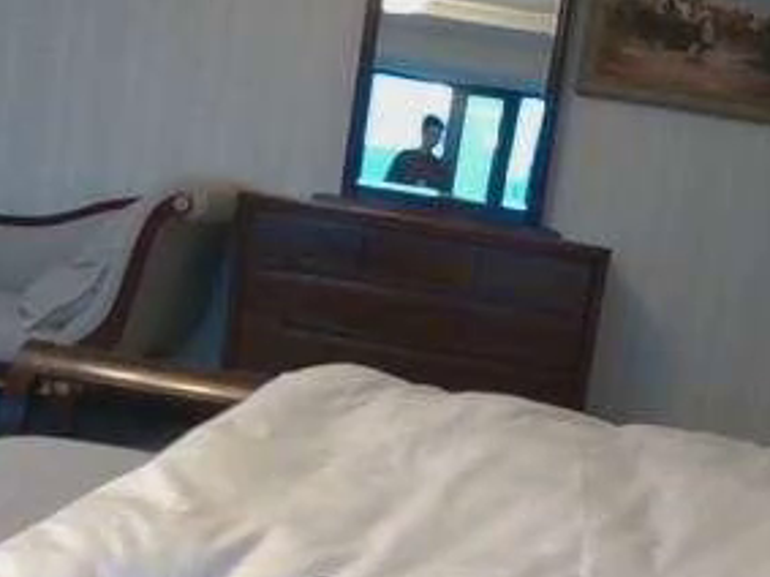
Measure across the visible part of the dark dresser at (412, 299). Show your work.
Real span ≈ 114.3 cm
Edges: (231, 279), (596, 320)
Span in the image = √((596 - 231)² + (320 - 279)²) = 367 px
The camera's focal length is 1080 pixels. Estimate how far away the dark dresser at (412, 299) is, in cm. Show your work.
Depth = focal length · real span / span in the image = 1080 · 114.3 / 367 = 336.4 cm
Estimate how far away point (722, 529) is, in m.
1.244
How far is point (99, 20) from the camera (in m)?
3.727
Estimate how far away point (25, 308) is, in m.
3.252
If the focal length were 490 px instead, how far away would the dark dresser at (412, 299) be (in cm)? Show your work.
Depth = focal length · real span / span in the image = 490 · 114.3 / 367 = 152.6 cm
